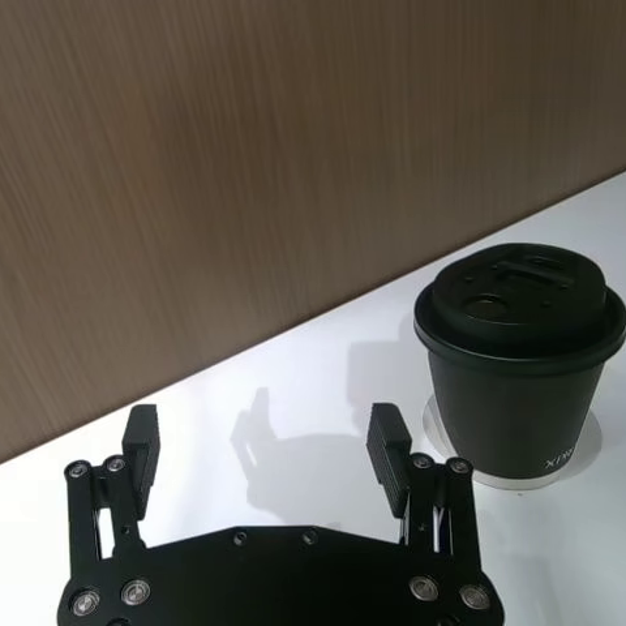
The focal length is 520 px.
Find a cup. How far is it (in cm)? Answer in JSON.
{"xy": [521, 365], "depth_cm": 20.7}
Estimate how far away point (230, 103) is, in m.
0.348
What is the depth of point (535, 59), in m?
0.459
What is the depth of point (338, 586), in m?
0.108
